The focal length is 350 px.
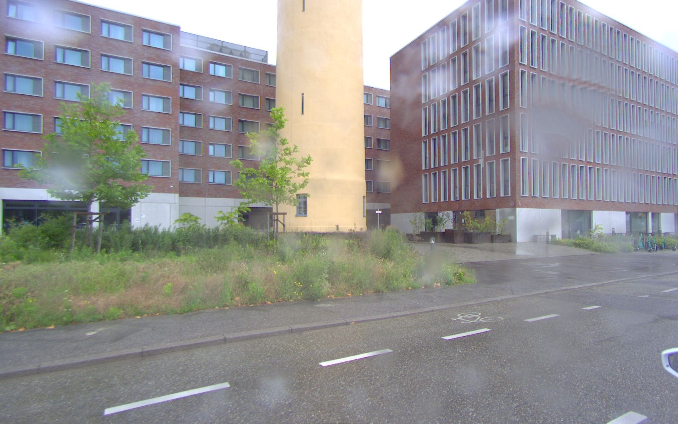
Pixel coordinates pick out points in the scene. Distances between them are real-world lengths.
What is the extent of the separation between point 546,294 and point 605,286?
245cm

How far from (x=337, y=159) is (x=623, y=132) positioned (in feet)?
97.5

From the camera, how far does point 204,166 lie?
3924cm

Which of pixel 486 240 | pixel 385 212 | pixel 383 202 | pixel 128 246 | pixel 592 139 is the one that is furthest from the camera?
pixel 383 202

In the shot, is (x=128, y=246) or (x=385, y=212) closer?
(x=128, y=246)

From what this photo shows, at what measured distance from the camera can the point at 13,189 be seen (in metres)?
28.5

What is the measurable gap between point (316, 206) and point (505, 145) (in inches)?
662

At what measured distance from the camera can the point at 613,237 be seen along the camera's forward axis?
25.7m

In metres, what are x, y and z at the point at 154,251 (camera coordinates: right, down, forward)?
(-7.01, 1.33, 13.04)

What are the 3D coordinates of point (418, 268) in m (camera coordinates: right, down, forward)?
(2.16, 1.44, 9.76)

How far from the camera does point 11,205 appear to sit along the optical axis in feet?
93.8

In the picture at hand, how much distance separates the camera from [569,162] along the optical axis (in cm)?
3124

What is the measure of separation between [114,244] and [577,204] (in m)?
35.0

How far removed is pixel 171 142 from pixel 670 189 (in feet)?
182

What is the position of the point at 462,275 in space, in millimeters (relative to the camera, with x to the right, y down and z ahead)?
(3563, 1729, 10259)

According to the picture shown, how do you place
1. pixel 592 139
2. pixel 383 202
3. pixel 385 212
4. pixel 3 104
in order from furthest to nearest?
pixel 383 202, pixel 385 212, pixel 592 139, pixel 3 104

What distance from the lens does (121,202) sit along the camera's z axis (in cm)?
1265

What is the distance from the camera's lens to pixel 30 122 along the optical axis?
29.2m

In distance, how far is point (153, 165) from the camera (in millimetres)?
33628

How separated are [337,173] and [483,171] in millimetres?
12526

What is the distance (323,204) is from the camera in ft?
97.4

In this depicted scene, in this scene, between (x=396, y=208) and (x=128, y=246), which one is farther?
(x=396, y=208)

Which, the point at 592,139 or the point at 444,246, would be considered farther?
the point at 592,139
